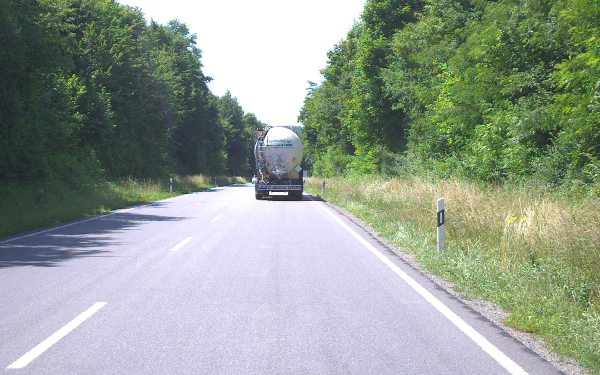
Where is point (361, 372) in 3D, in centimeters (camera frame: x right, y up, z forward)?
(48, -142, 810)

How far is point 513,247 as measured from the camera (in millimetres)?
16226

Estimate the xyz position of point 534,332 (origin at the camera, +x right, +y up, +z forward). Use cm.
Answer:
(229, -143, 1037)

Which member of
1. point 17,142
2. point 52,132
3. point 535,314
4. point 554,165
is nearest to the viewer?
point 535,314

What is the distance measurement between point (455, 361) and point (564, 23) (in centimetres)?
2133

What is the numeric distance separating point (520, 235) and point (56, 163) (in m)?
34.8

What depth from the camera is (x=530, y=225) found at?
55.9 feet

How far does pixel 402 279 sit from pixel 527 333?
468 centimetres

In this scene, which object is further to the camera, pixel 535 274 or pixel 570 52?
pixel 570 52

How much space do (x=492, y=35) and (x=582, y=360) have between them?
2780 centimetres

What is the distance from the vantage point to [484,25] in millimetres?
37775

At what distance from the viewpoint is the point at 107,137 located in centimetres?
6612

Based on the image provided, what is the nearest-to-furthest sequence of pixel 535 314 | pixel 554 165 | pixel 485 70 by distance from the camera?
pixel 535 314 → pixel 554 165 → pixel 485 70

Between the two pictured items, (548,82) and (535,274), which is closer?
(535,274)

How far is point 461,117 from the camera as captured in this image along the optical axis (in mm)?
41438

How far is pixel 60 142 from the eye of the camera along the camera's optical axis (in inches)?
1922

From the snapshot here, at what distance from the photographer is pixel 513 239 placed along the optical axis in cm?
1599

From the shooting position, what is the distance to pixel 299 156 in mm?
53960

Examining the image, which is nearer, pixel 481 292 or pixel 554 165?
pixel 481 292

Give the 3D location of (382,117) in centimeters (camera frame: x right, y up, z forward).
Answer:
(515, 403, 6510)

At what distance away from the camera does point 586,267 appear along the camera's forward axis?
12723 millimetres

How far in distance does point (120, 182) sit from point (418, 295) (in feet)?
162

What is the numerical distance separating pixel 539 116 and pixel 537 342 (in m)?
15.4
